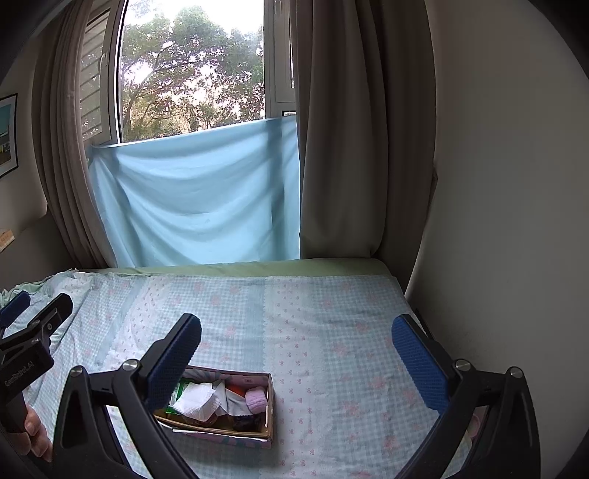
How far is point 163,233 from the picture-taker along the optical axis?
1156 mm

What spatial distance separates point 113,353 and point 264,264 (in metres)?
0.764

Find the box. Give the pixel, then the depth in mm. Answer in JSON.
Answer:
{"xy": [236, 435], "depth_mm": 351}

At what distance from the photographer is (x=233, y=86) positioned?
2.722 feet

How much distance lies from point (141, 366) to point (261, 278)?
86.4 cm

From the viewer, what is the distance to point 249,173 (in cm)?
103.0

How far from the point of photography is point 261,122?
909 millimetres

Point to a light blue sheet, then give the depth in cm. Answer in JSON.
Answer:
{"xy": [199, 199], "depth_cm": 107.1}

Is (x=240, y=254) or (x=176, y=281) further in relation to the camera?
(x=240, y=254)

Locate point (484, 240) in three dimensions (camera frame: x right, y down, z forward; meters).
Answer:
(0.602, -0.036, 0.531)

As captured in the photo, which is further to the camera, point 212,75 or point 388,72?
point 212,75

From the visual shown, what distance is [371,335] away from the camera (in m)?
0.667

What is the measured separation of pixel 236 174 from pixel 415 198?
826mm

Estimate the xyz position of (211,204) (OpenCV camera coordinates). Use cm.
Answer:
(-43.0, -24.3, 109.2)

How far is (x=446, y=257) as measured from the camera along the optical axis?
75.1cm

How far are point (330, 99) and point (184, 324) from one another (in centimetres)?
84.3

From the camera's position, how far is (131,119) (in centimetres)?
82.6

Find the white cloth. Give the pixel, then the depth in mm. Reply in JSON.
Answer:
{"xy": [195, 404], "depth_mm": 408}

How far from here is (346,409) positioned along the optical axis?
1.559ft
